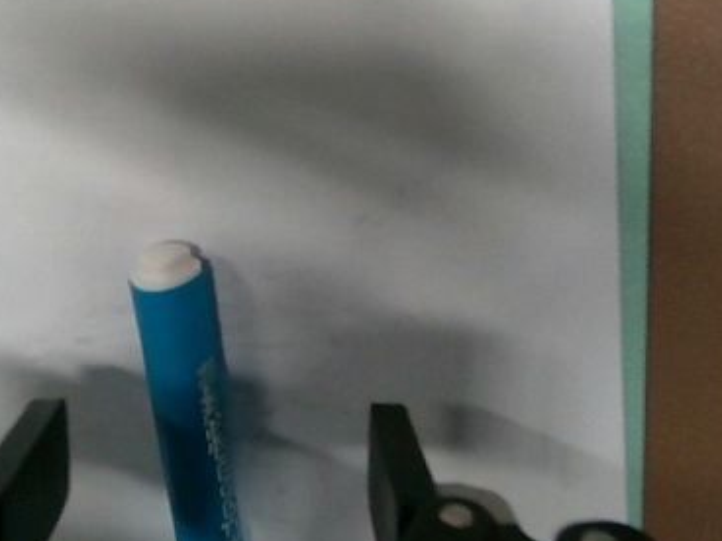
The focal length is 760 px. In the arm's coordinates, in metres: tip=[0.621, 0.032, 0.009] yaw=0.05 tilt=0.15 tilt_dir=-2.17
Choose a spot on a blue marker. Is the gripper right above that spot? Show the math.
Blue marker: at (191, 416)
Spot straight below the gripper: (224, 439)
Error right in the image ≈ -0.007 m
Error up in the image ≈ 0.006 m
Image right, in the arm's axes = (cos(yaw), sin(yaw)) = (cos(0.05), sin(0.05)) = (0.999, 0.050)
Image up, in the arm's axes = (-sin(yaw), cos(yaw)) = (-0.050, 0.999)
Move = error right × image right + error up × image up = -0.007 × (0.999, 0.050) + 0.006 × (-0.050, 0.999) = (-0.007, 0.006) m
Target = tip + move = (0.621, 0.032) + (-0.007, 0.006) = (0.614, 0.038) m
Distance to move = √((-0.007)² + 0.006²) = 0.009 m
Lined up (within 0.02 m)? 0.009 < 0.02, so yes
